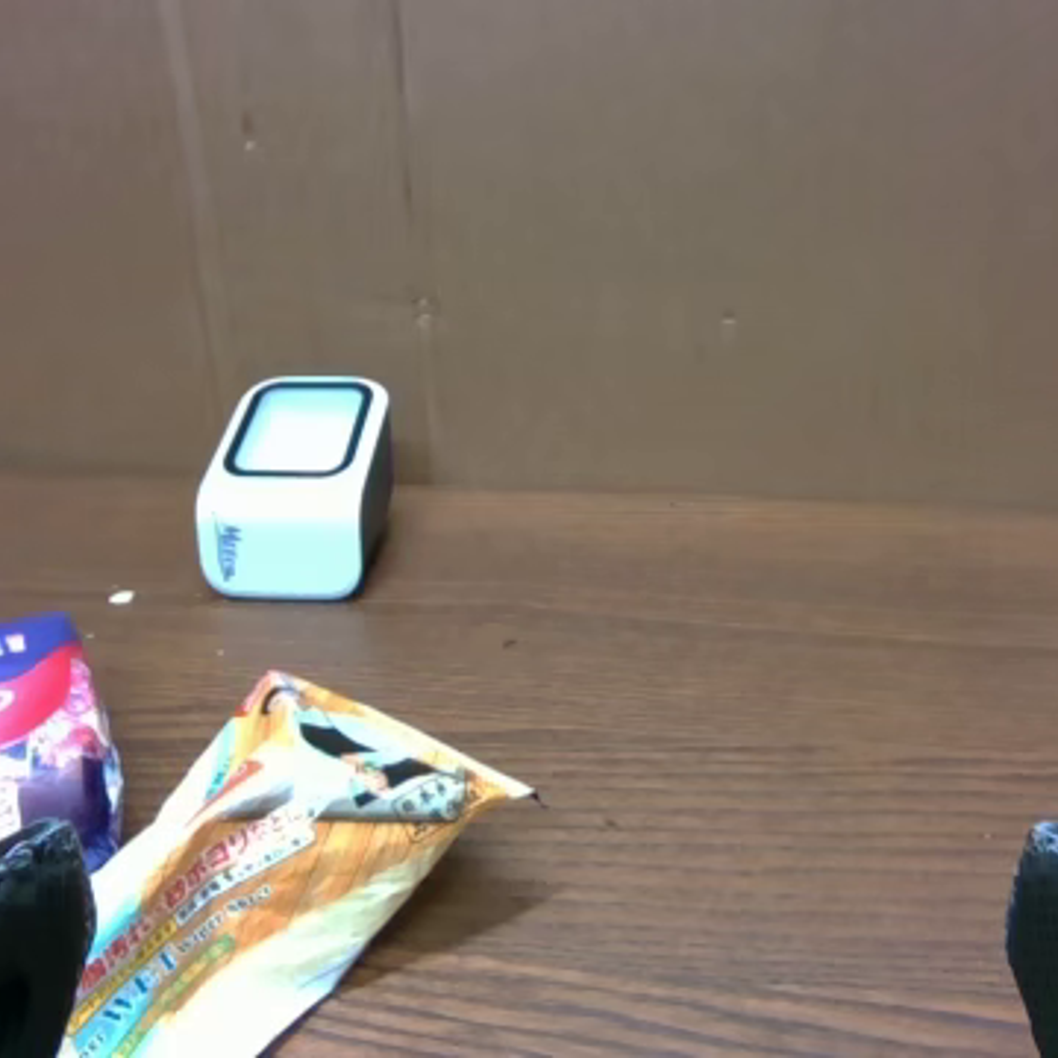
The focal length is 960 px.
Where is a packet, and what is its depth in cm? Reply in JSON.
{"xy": [321, 806], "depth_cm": 28.5}
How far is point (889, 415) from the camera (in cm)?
59.6
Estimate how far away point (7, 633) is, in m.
0.380
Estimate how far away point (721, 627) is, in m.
0.485
